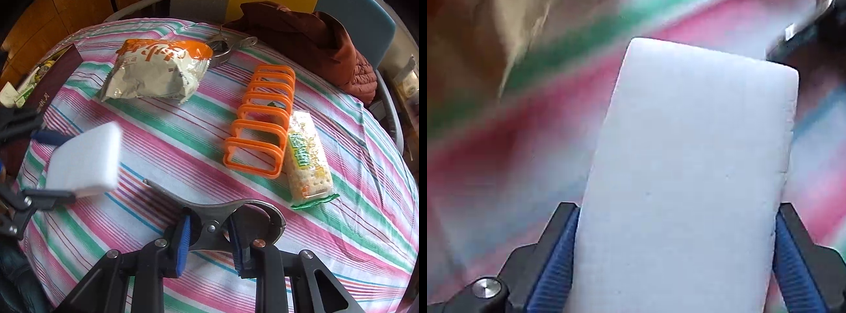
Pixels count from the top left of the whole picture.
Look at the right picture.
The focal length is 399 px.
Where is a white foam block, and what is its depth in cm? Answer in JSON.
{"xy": [690, 203], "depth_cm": 11.1}
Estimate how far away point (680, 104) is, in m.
0.12
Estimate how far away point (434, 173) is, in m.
0.12
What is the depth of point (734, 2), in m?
0.18
